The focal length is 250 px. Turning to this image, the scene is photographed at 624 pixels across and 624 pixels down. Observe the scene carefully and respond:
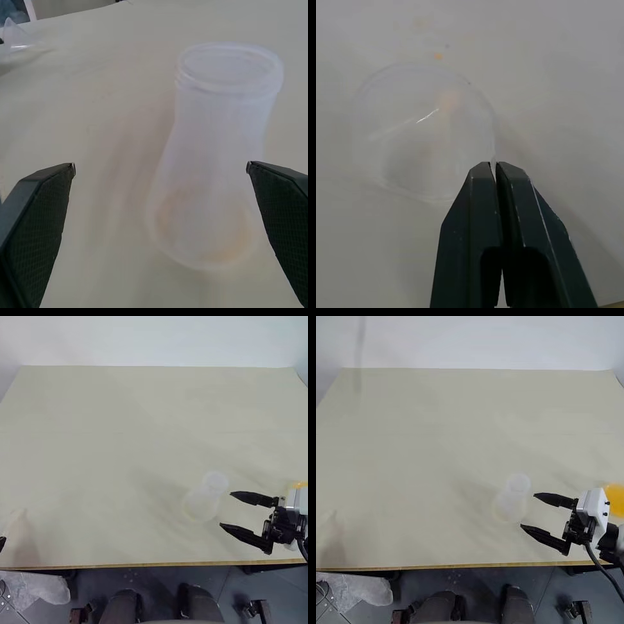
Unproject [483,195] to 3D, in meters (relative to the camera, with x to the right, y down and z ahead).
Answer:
(0.003, 0.011, 0.070)

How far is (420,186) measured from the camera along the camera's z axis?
14.2 cm

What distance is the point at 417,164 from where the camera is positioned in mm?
148

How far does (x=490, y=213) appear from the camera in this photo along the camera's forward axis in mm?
65

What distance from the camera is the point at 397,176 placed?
0.144 metres

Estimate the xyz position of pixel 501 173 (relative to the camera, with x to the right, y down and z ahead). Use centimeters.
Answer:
(1.0, 0.6, 8.3)

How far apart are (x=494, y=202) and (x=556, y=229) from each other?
17 mm

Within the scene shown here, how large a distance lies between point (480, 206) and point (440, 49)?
0.156 metres

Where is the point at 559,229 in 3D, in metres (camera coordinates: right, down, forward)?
(0.022, 0.019, 0.062)

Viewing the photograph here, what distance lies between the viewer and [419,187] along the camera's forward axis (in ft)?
0.466

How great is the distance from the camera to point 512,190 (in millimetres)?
71

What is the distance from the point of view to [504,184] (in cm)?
7.6

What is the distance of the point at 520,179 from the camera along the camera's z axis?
7.6 cm

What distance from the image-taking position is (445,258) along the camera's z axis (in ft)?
0.190
